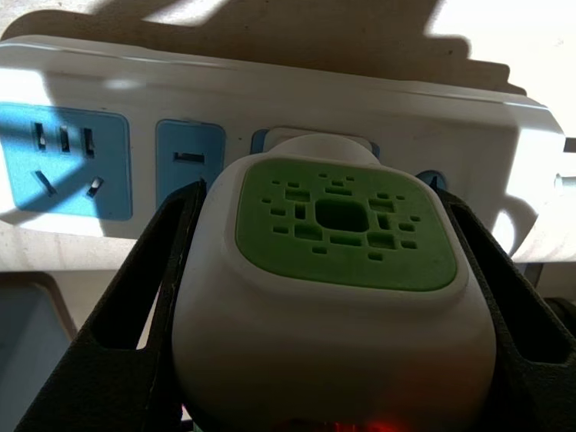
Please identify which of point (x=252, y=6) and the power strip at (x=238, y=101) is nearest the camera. the power strip at (x=238, y=101)
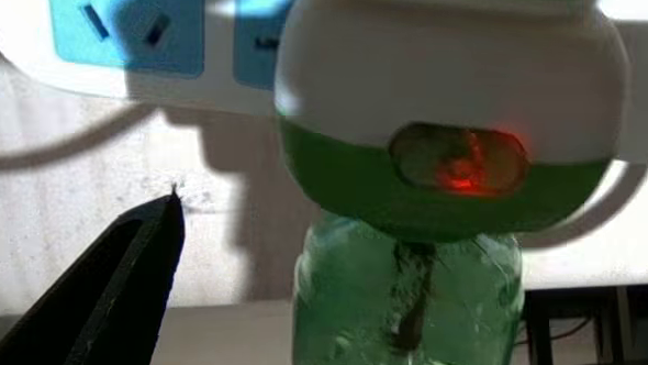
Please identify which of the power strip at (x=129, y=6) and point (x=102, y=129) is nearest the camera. the power strip at (x=129, y=6)
